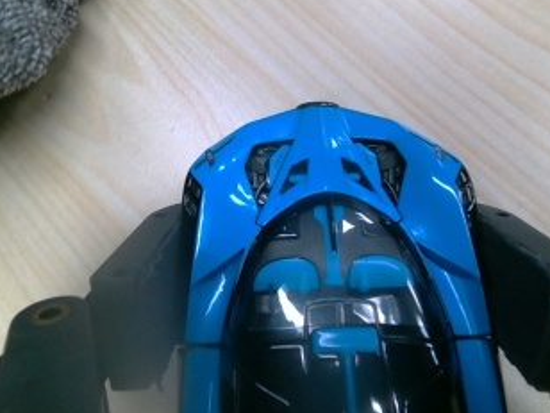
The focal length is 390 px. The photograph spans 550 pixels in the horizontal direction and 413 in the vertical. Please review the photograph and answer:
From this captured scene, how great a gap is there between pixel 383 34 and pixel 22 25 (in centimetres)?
10.9

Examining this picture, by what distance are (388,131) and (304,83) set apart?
0.167 ft

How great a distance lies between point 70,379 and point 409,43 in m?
0.131

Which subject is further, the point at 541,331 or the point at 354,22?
the point at 354,22

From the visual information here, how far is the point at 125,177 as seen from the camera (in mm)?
116

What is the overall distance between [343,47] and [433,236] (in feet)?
0.272

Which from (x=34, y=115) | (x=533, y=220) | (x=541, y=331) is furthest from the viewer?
(x=34, y=115)

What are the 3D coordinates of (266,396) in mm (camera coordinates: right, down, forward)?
(-1, 30, 62)

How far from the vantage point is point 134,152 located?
0.119 metres

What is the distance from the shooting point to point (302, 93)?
12.3 cm

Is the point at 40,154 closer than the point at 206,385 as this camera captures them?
No

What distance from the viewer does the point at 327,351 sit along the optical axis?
6.2 centimetres

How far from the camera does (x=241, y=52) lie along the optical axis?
0.131 metres

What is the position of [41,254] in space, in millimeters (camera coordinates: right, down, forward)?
(-64, 13, 109)

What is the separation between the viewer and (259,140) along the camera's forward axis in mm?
83

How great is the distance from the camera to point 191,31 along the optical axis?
5.31 inches

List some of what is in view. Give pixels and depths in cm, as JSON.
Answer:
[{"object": "blue toy car", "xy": [333, 260], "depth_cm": 7.0}]

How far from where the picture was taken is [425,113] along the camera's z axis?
0.390 ft
